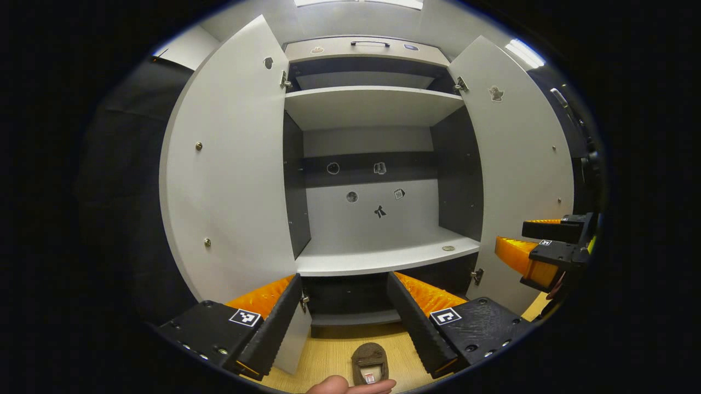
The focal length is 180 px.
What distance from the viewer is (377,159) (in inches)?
23.27

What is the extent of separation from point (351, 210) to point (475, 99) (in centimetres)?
52.9

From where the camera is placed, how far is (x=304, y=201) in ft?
1.764

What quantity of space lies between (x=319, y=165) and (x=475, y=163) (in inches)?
18.93

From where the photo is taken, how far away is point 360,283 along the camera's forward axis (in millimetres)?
509

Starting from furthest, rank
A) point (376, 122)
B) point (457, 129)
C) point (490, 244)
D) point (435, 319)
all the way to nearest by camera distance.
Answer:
point (376, 122), point (457, 129), point (490, 244), point (435, 319)

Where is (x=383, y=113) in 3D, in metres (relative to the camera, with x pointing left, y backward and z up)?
(-0.102, -0.466, 0.295)

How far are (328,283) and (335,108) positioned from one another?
0.606 meters

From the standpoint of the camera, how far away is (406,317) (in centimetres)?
8.4

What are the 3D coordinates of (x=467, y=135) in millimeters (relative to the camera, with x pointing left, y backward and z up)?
(-311, -357, 188)

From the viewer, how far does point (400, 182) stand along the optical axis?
0.592 m

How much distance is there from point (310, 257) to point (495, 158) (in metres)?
0.490

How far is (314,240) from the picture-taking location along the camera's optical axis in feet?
1.882

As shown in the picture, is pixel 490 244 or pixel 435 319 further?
pixel 490 244

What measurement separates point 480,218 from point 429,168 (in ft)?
1.034

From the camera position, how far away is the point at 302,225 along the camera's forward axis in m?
0.477

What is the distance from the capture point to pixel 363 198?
0.586 meters

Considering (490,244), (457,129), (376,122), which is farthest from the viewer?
(376,122)

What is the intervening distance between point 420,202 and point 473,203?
0.235m

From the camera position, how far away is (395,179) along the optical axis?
591 millimetres

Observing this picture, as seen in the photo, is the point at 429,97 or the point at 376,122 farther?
the point at 376,122

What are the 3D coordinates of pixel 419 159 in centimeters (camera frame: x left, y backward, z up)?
(-25.6, -59.6, 16.4)

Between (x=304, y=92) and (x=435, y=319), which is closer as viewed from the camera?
(x=435, y=319)
